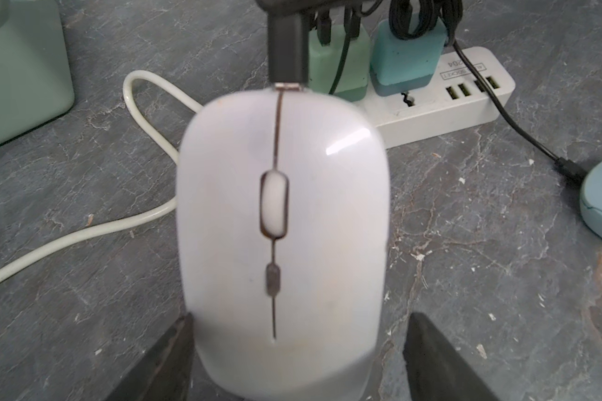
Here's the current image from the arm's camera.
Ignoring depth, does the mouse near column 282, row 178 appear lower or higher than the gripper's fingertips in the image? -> higher
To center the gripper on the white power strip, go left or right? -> right
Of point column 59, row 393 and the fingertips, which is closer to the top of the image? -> the fingertips
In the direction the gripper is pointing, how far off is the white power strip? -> 150 mm
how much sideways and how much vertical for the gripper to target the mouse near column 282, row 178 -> left 4 mm, up 51 mm
